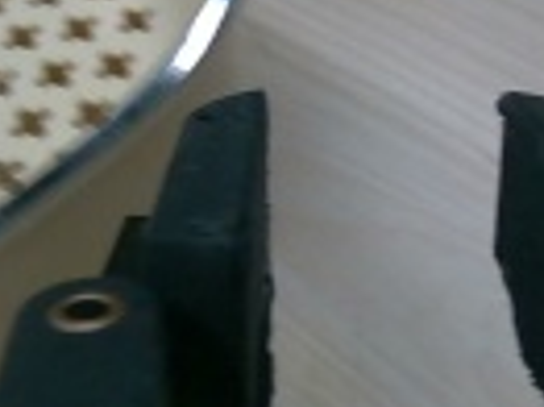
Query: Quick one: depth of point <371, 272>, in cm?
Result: Estimated at 25.6 cm.
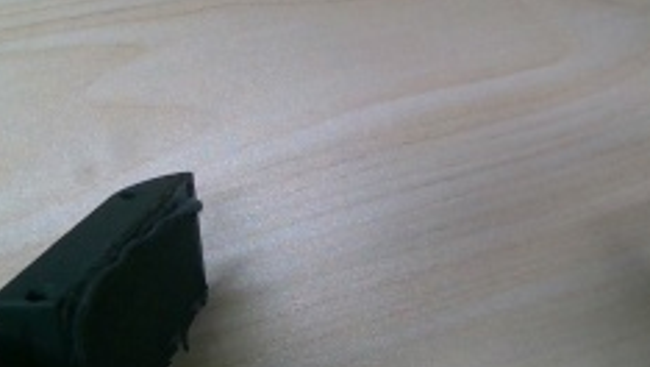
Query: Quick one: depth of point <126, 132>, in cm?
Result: Estimated at 12.1 cm.
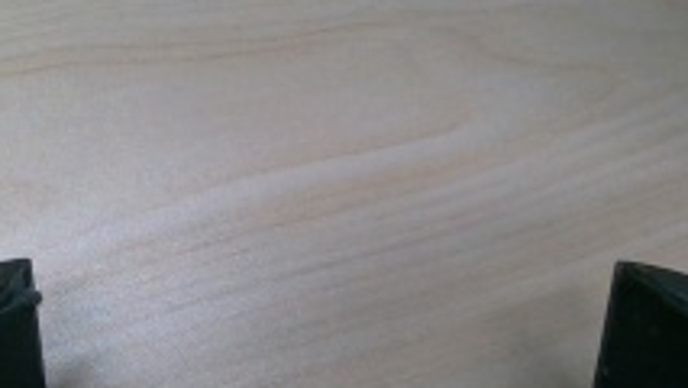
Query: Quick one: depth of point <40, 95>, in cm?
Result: Estimated at 12.5 cm.
